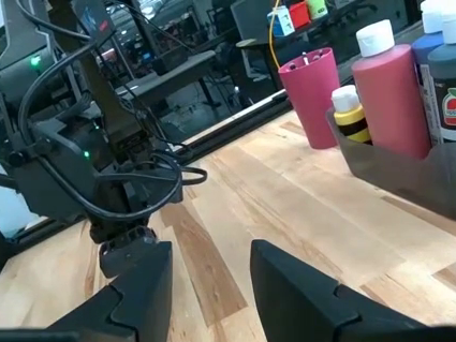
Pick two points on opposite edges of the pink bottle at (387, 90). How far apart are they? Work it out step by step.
Real span ≈ 12.3 cm
Edge pixels: (375, 24), (400, 153)
Span in the image = sqrt((400 - 375)^2 + (153 - 24)^2) = 131 px
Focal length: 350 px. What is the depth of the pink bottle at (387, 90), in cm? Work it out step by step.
Depth = focal length * real span / span in the image = 350 * 12.3 / 131 = 32.9 cm
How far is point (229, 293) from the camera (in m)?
0.35
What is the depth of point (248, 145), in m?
0.69
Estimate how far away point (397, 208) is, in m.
0.35
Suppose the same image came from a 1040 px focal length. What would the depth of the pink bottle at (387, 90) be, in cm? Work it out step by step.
Depth = focal length * real span / span in the image = 1040 * 12.3 / 131 = 97.6 cm
